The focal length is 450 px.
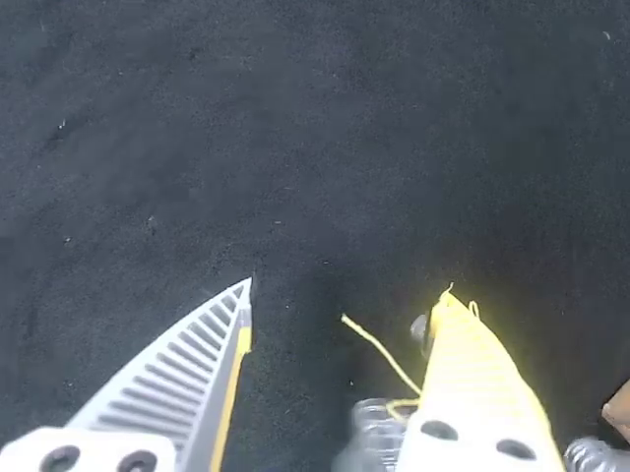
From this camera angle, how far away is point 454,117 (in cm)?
17.6

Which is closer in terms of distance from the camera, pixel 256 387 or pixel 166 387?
pixel 166 387

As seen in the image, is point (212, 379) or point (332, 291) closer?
point (212, 379)

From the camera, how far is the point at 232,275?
174 millimetres

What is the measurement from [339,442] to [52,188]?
14.8 cm

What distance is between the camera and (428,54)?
0.173 m

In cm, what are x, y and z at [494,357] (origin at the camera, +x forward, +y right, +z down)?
(9.9, 4.2, 2.8)

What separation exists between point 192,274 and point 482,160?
122 mm

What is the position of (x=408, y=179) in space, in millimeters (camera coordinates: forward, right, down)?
(176, 41, -20)

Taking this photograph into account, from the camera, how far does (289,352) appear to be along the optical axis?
0.178 m

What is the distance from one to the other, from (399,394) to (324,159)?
0.099 meters

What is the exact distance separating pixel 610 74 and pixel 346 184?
0.116 meters

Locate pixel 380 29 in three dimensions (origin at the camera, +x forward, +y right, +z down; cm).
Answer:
(17.1, 2.9, -7.7)

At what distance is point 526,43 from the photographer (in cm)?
17.6

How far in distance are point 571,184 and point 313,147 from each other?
0.105 metres

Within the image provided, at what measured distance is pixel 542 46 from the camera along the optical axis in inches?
6.95

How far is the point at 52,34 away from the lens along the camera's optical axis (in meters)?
0.162

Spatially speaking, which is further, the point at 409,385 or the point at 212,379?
the point at 409,385

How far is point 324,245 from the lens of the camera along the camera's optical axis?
176 millimetres

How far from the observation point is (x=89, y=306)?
17.0 cm

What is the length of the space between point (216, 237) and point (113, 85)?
2.64 inches
